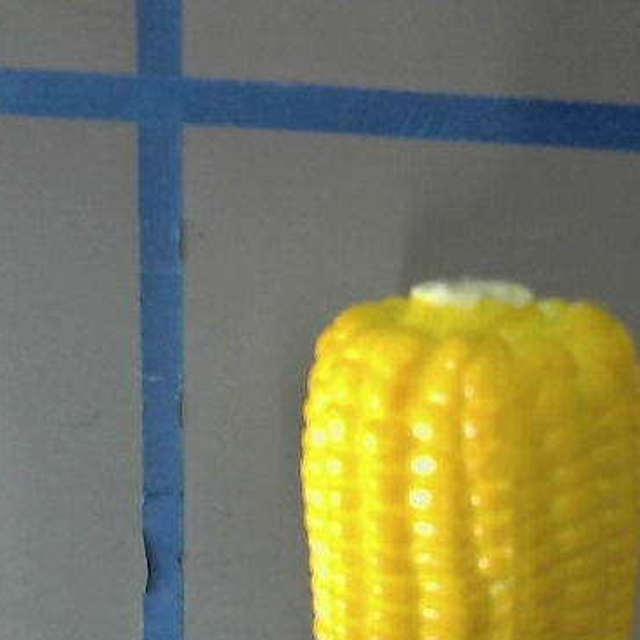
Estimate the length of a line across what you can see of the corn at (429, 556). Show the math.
True size ~ 4.6 cm
Edges: (311, 556), (639, 556)
Size in the image = 639 - 311 = 328 px
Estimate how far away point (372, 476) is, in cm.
10.6
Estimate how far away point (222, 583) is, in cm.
20.3
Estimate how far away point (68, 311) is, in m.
0.187
